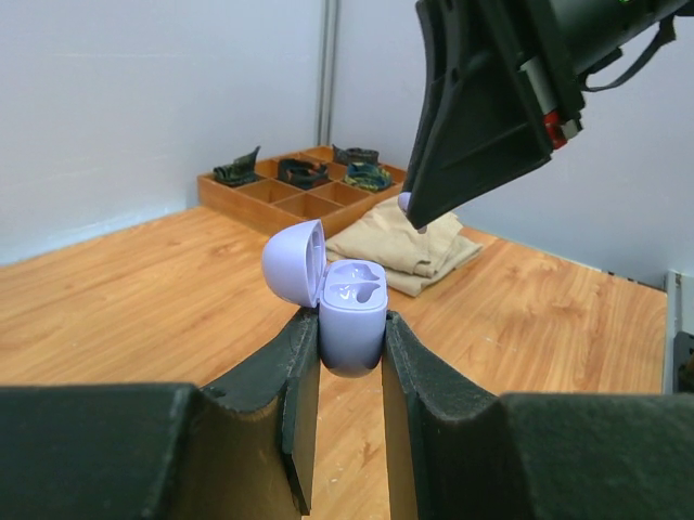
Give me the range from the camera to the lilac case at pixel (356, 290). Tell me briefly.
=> Estimated at 128 mm.
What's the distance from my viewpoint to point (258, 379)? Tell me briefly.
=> Approximately 83 mm.
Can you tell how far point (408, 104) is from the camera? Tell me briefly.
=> About 849 mm from the camera.
